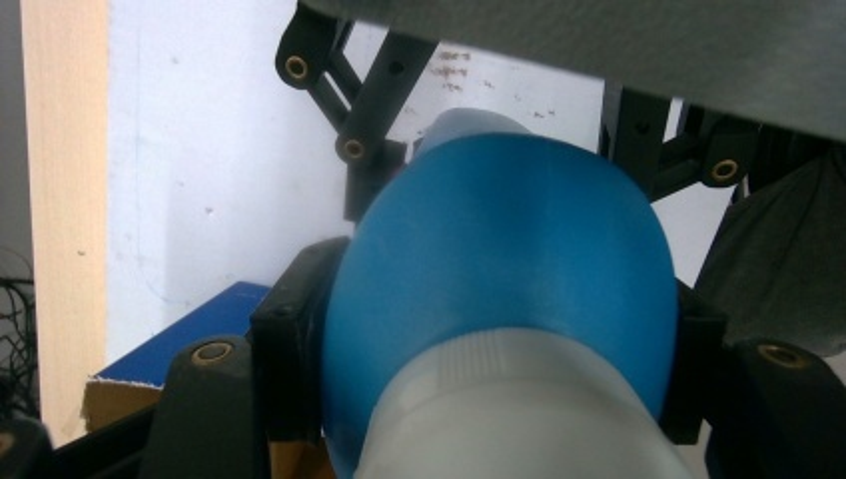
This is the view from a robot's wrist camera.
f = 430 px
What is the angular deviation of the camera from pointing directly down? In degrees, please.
Approx. 16 deg

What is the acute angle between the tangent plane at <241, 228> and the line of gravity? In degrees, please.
Approx. 90 deg

